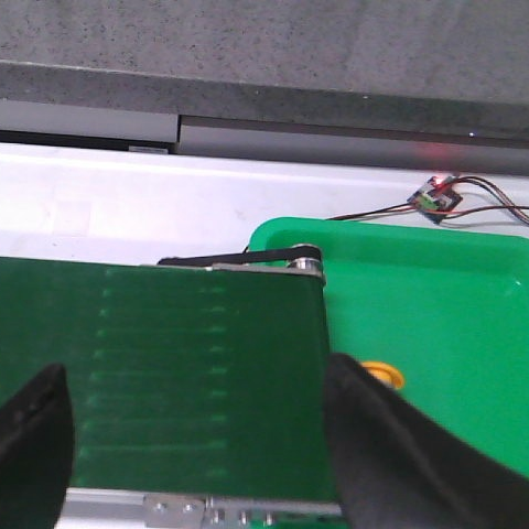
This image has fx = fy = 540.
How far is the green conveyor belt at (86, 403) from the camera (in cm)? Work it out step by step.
True size ≈ 14.1 cm
Edges: (82, 486), (94, 263)
Size in pixels = sqrt((94 - 82)^2 + (486 - 263)^2) = 223 px
Depth = focal length * true size / size in pixels = 540 * 14.1 / 223 = 34.1 cm
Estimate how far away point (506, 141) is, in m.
0.52
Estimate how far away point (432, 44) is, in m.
0.51
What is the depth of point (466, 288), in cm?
46.2
